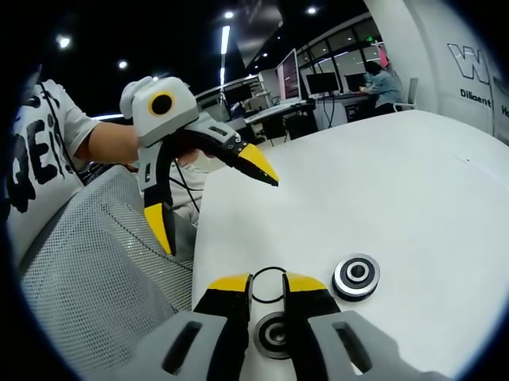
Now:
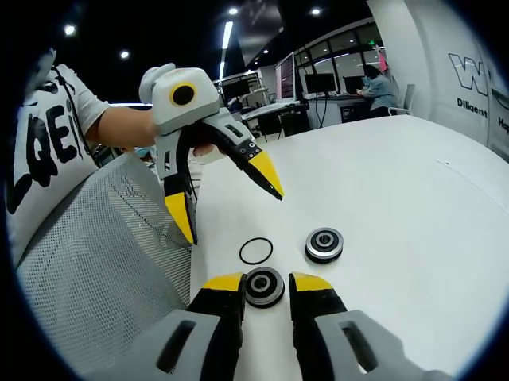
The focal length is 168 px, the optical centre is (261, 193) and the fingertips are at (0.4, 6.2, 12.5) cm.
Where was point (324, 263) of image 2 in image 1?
[355, 300]
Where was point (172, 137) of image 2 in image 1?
[154, 148]
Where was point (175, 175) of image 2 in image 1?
[154, 186]
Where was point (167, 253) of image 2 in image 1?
[167, 274]
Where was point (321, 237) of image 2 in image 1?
[353, 269]
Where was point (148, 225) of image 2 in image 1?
[143, 246]
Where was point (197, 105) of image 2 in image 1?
[176, 113]
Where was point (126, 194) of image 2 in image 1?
[117, 213]
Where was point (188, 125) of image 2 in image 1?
[170, 134]
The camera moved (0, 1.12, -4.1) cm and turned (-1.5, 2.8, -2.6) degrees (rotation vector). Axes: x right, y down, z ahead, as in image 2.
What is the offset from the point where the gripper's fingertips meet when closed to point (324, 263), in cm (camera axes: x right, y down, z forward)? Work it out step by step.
Same point in image 1: (355, 300)
Lens distortion: too large to triangulate
Depth ≈ 15.7 cm
Right of the camera ≈ 6.5 cm
Down from the camera ≈ 7.3 cm
From the fingertips = (right, down, depth) − fingertips = (6.5, 7.3, 15.7) − (0.4, 6.2, 12.5) = (6.1, 1.1, 3.2) cm
Between the fingers? no
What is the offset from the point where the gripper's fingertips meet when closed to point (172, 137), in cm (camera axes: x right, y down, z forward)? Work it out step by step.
Same point in image 1: (154, 148)
Lens distortion: too large to triangulate
Depth ≈ 16.1 cm
Right of the camera ≈ -9.9 cm
Down from the camera ≈ -6.3 cm
From the fingertips = (right, down, depth) − fingertips = (-9.9, -6.3, 16.1) − (0.4, 6.2, 12.5) = (-10.3, -12.5, 3.6) cm
Between the fingers? no
